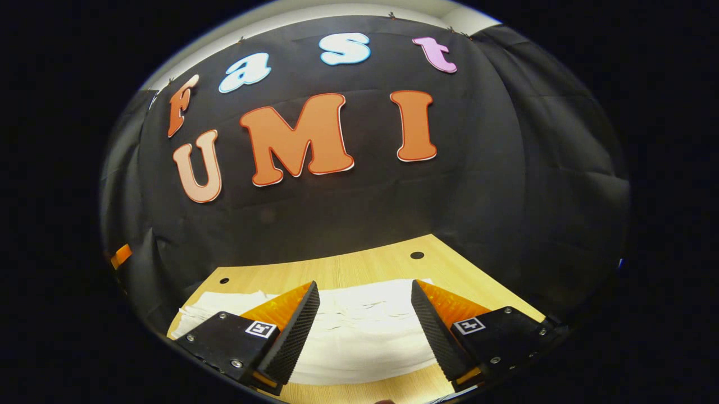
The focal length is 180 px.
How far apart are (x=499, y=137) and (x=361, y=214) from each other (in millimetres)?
720

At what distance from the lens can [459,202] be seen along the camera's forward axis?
2.499 ft

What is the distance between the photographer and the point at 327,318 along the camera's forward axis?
37.0 centimetres

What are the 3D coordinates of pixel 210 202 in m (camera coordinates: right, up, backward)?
(-0.597, 0.019, -0.533)

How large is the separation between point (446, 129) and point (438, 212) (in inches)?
16.24

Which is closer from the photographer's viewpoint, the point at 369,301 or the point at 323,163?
the point at 369,301

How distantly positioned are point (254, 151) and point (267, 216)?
273 mm

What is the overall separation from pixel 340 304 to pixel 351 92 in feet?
2.443

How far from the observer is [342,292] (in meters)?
0.482

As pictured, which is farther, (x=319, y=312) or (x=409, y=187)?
(x=409, y=187)

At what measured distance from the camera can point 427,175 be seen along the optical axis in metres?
0.676

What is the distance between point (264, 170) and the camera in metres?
0.543

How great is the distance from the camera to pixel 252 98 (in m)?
0.425

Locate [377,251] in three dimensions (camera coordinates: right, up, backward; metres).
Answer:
(0.072, -0.214, -0.726)

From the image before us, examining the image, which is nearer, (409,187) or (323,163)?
(323,163)

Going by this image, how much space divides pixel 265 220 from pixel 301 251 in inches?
8.10

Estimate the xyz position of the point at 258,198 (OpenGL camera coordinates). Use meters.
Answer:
(-0.368, 0.031, -0.575)

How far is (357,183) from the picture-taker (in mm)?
629

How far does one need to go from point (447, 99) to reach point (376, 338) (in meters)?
0.933

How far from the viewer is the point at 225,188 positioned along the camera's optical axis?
533 mm

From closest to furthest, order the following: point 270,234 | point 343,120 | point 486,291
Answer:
point 486,291, point 343,120, point 270,234

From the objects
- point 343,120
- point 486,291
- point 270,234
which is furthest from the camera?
point 270,234

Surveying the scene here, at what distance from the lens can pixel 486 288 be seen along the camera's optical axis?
389mm
